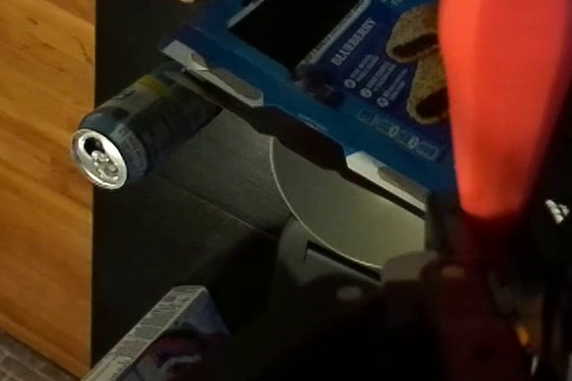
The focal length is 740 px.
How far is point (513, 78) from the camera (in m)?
0.134
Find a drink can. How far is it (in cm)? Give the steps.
Location: (140, 131)
Edge pixels: (114, 96), (165, 157)
Size in the image = √((165 − 114)² + (157 − 96)²) = 80 px
True size ≈ 6.4 cm
Depth = focal length × true size / size in the image = 740 × 6.4 / 80 = 59.2 cm
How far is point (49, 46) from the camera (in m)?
2.041
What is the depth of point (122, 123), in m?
0.580
